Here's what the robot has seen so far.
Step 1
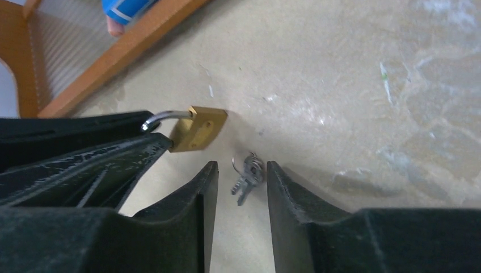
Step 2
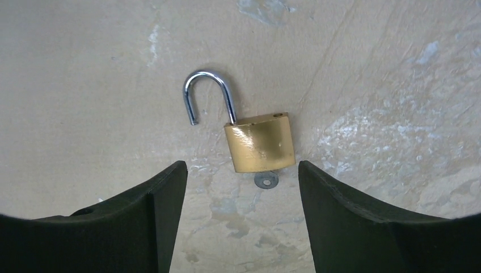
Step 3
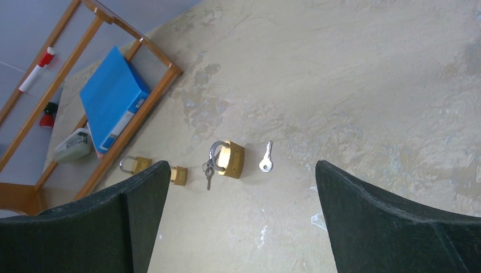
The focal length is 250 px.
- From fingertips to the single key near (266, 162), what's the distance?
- 0.200m
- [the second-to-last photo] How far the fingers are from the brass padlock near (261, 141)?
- 0.036m
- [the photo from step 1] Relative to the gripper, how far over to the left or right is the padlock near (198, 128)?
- left 0.029m
